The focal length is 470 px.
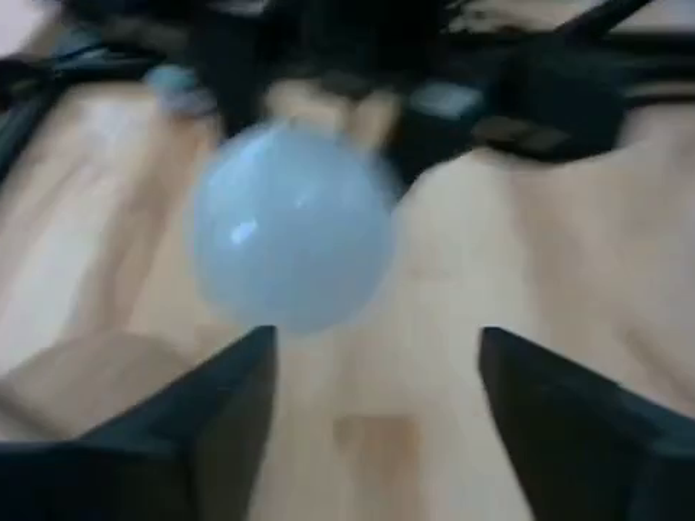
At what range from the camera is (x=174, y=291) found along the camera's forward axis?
1.090ft

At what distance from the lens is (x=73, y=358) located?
264 millimetres

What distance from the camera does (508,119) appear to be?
0.163m

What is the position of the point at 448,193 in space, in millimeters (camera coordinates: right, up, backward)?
(86, 58, -405)

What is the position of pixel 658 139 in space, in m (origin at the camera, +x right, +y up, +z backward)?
(0.305, 0.119, -0.464)

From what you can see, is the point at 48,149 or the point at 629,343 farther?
the point at 48,149

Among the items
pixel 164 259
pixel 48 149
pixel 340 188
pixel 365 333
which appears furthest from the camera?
pixel 48 149

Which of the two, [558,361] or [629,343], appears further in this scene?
[629,343]

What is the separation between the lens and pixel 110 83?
0.491 metres

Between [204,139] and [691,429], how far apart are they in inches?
17.27

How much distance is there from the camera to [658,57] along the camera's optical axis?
518 mm

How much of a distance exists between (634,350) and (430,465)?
6.47 inches

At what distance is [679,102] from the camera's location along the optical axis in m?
0.505

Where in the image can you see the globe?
(294, 225)

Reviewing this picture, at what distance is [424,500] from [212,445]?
0.226 meters

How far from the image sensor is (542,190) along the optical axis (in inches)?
16.22

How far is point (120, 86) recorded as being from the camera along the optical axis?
48.9 cm

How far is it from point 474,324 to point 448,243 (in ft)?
0.241
